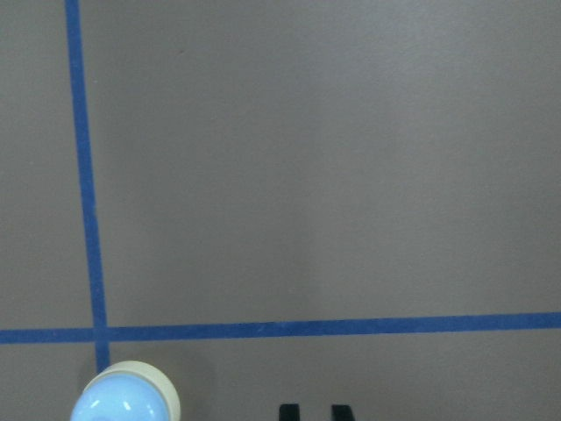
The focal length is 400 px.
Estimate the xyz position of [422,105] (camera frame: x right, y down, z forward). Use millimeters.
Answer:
(89, -65, 254)

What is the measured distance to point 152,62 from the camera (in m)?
0.271

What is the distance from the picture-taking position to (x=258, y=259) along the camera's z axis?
264 millimetres

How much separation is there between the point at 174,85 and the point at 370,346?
0.213 m

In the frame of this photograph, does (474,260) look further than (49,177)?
No

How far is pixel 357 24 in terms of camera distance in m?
0.257

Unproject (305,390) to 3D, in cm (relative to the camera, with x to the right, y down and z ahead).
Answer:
(1.6, 11.8, 26.2)

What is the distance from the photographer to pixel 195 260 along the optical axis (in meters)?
0.269

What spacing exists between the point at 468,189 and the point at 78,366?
284mm

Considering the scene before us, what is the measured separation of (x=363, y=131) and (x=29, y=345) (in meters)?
0.271

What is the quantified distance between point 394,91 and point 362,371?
17.9cm

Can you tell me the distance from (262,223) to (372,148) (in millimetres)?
85

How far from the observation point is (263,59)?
0.263 metres

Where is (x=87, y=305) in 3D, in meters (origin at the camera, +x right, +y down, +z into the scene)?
(-0.132, 0.066, 0.276)

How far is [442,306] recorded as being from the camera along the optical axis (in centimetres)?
25.3

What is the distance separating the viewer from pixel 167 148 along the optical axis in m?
0.270

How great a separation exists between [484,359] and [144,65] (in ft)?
0.952

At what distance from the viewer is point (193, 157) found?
268mm

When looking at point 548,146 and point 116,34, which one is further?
point 116,34

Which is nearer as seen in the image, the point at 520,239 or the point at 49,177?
the point at 520,239

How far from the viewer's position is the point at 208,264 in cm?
26.8
